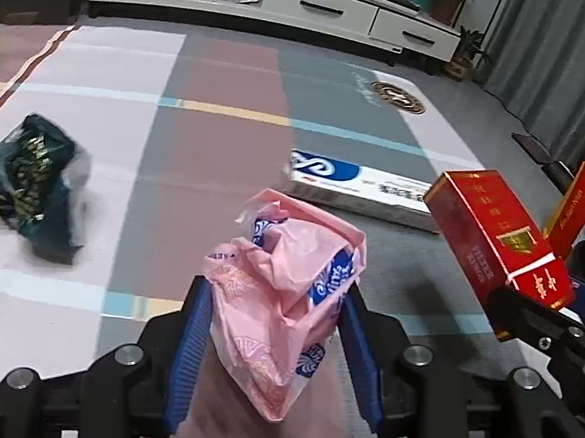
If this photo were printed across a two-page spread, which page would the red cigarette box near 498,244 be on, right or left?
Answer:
right
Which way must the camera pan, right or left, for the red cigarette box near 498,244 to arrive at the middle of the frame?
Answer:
right
